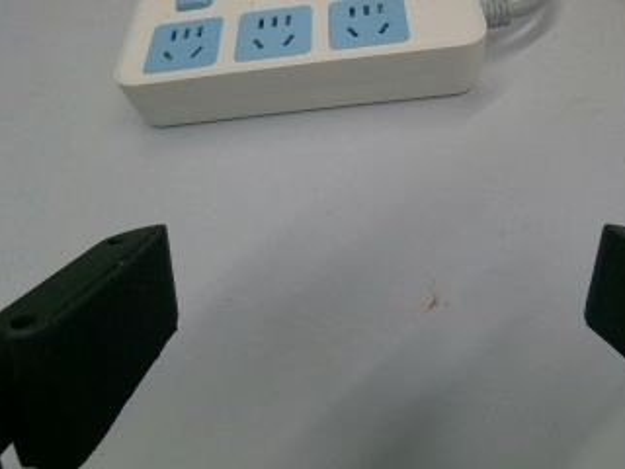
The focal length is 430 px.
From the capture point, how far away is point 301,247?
0.172m

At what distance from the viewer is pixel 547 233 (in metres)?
0.154

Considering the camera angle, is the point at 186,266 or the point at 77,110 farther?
the point at 77,110

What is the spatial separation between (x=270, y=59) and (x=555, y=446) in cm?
17.8

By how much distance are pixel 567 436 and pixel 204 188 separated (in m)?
0.167

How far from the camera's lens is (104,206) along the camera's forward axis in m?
0.201

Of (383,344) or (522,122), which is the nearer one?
(383,344)

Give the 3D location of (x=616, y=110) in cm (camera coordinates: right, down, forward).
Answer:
(13.3, -5.5, 17.4)

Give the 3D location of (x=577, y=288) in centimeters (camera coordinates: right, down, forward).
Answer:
(9.5, 1.9, 14.3)

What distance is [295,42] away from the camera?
0.185m

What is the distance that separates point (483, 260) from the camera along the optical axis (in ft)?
0.507

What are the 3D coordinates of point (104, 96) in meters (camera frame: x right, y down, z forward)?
(-0.111, -0.074, 0.237)

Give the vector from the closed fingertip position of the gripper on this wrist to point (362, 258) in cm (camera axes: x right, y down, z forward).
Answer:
(0.0, 0.7, 5.4)

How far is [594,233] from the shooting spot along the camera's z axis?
151 millimetres

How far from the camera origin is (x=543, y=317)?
141mm

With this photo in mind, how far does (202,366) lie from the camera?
157 millimetres

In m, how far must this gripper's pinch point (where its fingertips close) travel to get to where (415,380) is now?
0.058

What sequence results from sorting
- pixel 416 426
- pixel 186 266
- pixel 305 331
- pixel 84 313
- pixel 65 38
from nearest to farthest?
pixel 84 313, pixel 416 426, pixel 305 331, pixel 186 266, pixel 65 38

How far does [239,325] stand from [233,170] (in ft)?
0.237

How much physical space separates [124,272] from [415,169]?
5.21 inches

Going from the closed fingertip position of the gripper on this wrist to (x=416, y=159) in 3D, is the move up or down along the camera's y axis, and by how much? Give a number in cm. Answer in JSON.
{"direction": "up", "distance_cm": 3.5}

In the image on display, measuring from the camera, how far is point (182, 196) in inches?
7.66

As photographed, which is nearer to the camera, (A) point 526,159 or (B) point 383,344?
(B) point 383,344

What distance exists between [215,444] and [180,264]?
7.0cm

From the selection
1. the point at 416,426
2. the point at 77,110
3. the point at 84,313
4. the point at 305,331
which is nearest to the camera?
the point at 84,313

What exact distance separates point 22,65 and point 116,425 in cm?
22.4

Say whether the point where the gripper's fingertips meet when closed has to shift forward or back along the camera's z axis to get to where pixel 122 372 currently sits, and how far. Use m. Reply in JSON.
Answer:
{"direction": "back", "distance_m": 0.034}
